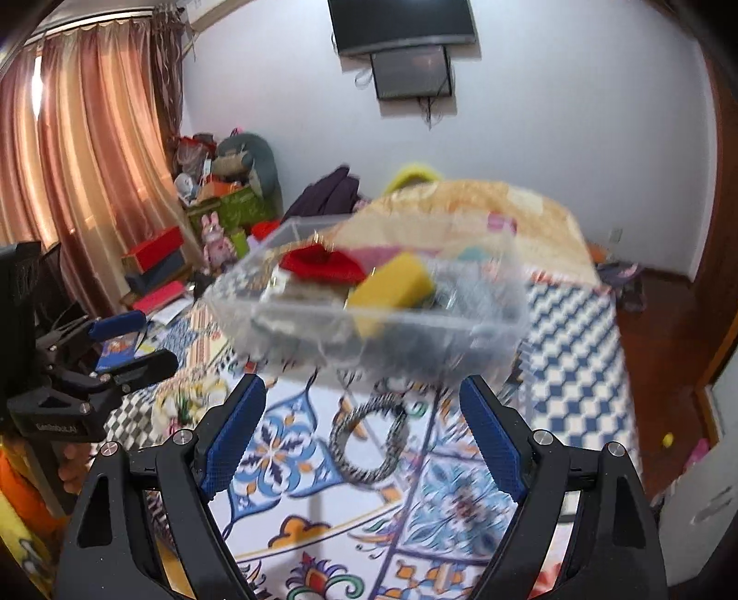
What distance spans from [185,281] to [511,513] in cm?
130.9

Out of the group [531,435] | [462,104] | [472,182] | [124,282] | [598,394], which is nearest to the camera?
[531,435]

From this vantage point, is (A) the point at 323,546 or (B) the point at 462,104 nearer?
(A) the point at 323,546

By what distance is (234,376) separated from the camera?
25.4 cm

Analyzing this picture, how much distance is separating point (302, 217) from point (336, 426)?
832 mm

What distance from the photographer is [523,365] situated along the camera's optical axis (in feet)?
0.665

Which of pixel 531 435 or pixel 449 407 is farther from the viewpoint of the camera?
pixel 449 407

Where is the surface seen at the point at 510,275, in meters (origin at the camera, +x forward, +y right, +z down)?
(0.199, 0.117, -0.024)

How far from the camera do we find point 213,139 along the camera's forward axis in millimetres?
1580

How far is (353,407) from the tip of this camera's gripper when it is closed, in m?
0.086

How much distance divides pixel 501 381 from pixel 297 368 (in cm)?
17.0

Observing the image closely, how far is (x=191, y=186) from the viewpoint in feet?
5.213

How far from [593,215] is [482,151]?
2.530 feet

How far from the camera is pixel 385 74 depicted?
109.1 cm

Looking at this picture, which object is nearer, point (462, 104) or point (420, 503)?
point (420, 503)

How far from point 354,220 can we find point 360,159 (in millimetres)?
1425

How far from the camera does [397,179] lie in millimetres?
1499

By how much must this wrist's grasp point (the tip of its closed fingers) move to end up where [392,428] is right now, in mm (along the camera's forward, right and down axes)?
(56, 21, 48)

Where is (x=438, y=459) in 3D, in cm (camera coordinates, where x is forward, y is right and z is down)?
(16.0, 5.0, 9.8)

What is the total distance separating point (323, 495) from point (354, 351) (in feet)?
0.347

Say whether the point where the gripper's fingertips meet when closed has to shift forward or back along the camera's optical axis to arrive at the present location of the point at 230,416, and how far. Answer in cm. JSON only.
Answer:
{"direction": "back", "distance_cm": 5.0}

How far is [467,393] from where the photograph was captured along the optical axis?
103 mm

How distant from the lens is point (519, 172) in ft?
4.077

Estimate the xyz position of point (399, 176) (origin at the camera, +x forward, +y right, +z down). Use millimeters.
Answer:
(1483, 221, -735)

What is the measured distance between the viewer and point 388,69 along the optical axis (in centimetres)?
107.1

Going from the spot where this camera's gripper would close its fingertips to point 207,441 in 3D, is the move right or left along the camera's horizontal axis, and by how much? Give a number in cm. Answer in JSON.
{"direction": "left", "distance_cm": 4.4}

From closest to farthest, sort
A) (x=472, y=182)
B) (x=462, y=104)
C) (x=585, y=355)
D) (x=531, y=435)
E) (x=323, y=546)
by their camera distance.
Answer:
1. (x=531, y=435)
2. (x=323, y=546)
3. (x=585, y=355)
4. (x=472, y=182)
5. (x=462, y=104)
